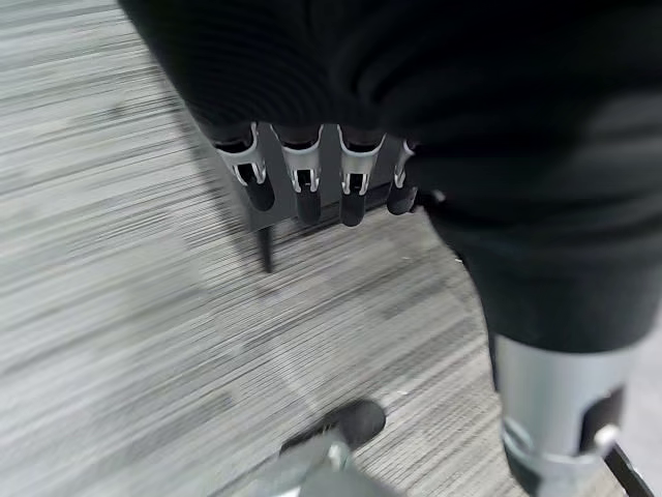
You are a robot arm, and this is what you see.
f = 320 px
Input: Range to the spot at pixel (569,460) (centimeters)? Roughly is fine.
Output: 8
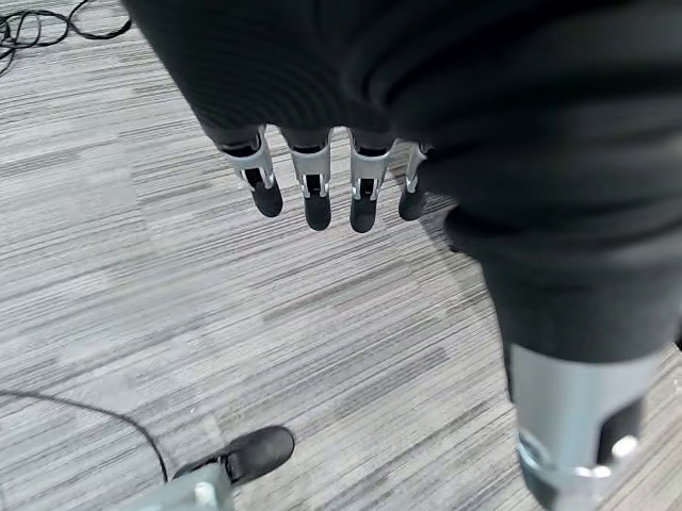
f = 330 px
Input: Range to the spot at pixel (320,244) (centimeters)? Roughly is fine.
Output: 68
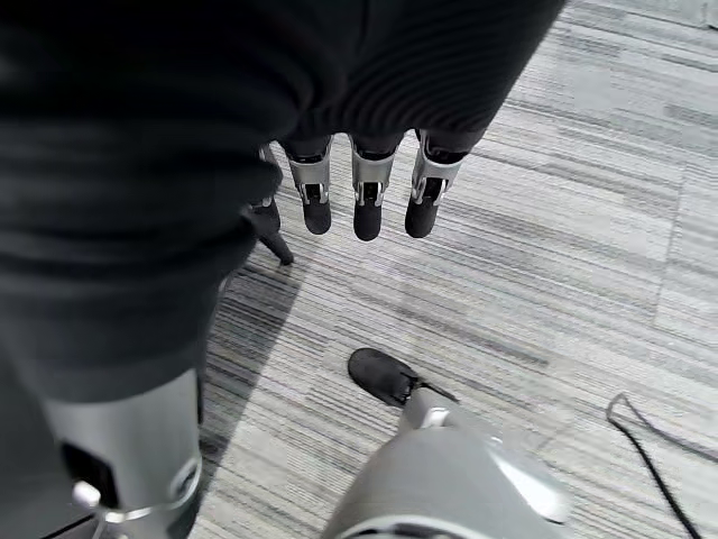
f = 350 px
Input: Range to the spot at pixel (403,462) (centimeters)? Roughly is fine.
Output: 16
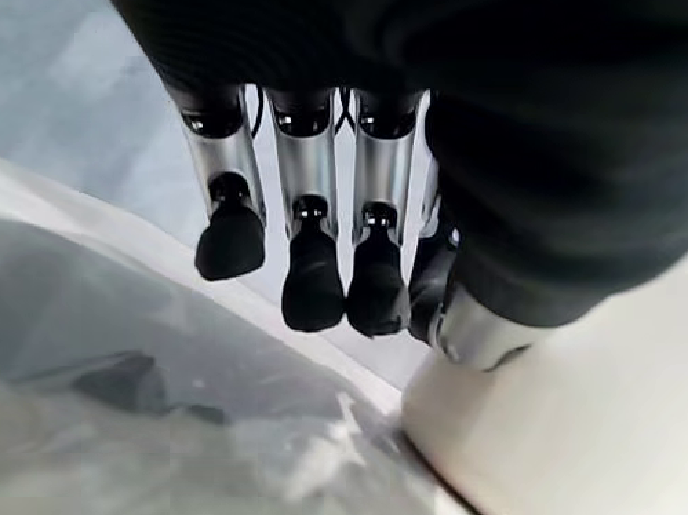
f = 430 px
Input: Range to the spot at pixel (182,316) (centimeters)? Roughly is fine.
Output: 12
